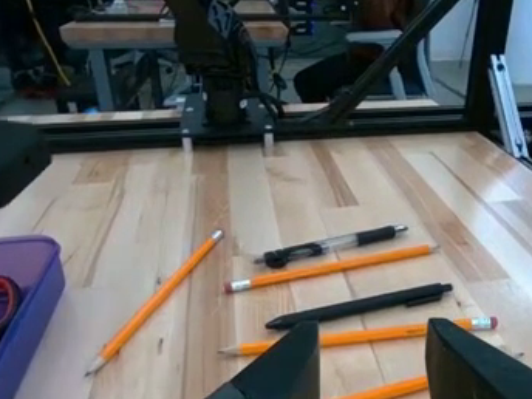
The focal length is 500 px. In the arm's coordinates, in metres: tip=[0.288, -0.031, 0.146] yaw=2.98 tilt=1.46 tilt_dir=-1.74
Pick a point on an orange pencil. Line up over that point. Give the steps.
Orange pencil: at (155, 302)
Spot straight below the gripper: below the picture
Error right in the picture ~ -0.141 m
Error up in the picture ~ 0.224 m
Picture right, in the arm's axes = (cos(yaw), sin(yaw)) = (cos(2.98), sin(2.98)) = (-0.987, 0.161)
Picture up, in the arm's axes = (-sin(yaw), cos(yaw)) = (-0.161, -0.987)
Move = error right * picture right + error up * picture up = -0.141 * (-0.987, 0.161) + 0.224 * (-0.161, -0.987) = (0.103, -0.244) m
Goal = tip + move = (0.288, -0.031) + (0.103, -0.244) = (0.391, -0.275) m
Length of the move = sqrt(0.103**2 + (-0.244)**2) = 0.265 m
Lined up already (within 0.02 m)? 0.265 >= 0.02, so no
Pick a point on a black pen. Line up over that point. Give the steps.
Black pen: at (427, 294)
Spot straight below the gripper: below the picture
Error right in the picture ~ 0.062 m
Error up in the picture ~ 0.237 m
Picture right, in the arm's axes = (cos(yaw), sin(yaw)) = (cos(2.98), sin(2.98)) = (-0.987, 0.161)
Picture up, in the arm's axes = (-sin(yaw), cos(yaw)) = (-0.161, -0.987)
Move = error right * picture right + error up * picture up = 0.062 * (-0.987, 0.161) + 0.237 * (-0.161, -0.987) = (-0.099, -0.224) m
Goal = tip + move = (0.288, -0.031) + (-0.099, -0.224) = (0.189, -0.255) m
Length of the move = sqrt((-0.099)**2 + (-0.224)**2) = 0.245 m
Lined up already (within 0.02 m)? 0.245 >= 0.02, so no
